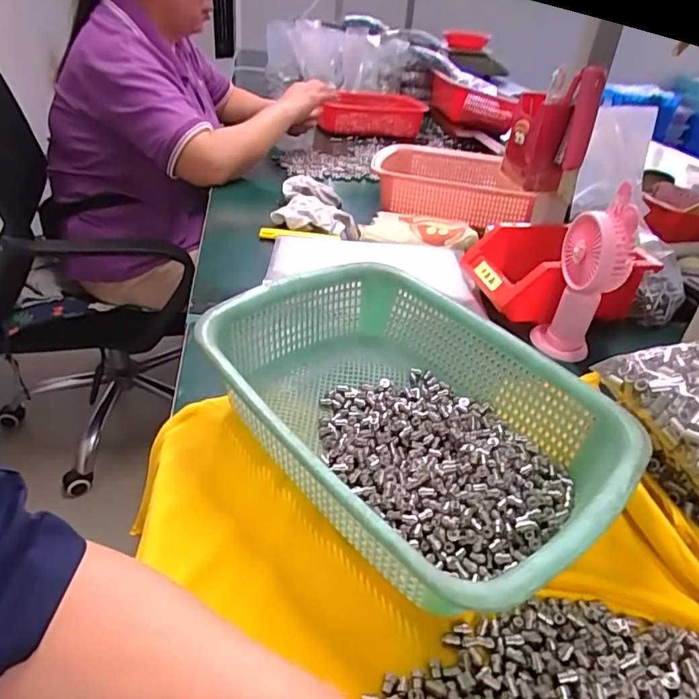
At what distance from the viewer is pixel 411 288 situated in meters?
0.502

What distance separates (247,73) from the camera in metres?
2.104

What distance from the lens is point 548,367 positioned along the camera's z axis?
16.40 inches

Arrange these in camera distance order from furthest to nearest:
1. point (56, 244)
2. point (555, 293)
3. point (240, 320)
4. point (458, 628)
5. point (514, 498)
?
point (56, 244)
point (555, 293)
point (240, 320)
point (514, 498)
point (458, 628)

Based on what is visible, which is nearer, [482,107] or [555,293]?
[555,293]

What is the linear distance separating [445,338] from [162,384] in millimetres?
1180

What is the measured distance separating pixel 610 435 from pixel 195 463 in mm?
297

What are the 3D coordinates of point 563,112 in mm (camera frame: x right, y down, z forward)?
(234, -259, 586)

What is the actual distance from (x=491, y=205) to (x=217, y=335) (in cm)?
56.4

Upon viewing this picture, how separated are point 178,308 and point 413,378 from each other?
77.4 cm

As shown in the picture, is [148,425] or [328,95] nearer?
[328,95]

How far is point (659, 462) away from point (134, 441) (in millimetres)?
1343

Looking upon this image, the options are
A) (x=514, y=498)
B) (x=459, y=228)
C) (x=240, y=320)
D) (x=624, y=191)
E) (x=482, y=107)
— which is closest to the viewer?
(x=514, y=498)

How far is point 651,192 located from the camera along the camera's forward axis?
0.845 metres

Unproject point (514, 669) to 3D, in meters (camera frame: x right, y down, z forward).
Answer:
(0.090, 0.174, 0.292)

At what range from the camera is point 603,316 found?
60.8 centimetres

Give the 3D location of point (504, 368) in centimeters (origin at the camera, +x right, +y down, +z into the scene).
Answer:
(12.8, 1.6, 44.2)

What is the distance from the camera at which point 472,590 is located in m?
0.258

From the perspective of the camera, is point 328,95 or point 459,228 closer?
point 459,228

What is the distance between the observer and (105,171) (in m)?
1.030

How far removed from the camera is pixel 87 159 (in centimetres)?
101.9

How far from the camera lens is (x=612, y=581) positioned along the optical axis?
1.122ft

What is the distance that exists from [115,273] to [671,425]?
1028mm
